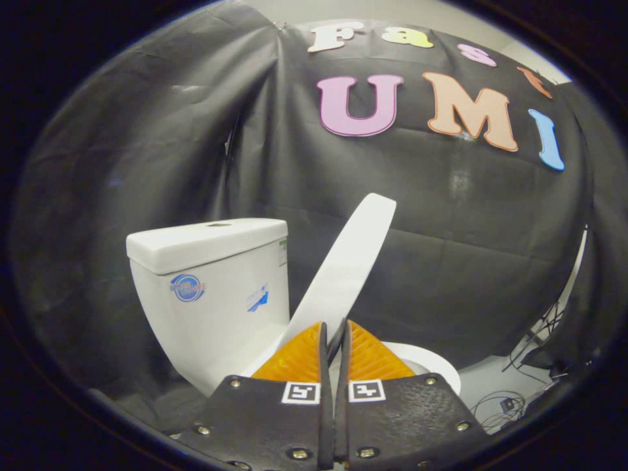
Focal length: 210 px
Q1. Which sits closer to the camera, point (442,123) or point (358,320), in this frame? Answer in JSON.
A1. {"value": "point (442,123)"}

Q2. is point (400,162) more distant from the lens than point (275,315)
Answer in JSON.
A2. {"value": true}

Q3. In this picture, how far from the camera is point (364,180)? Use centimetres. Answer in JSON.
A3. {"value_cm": 69.2}

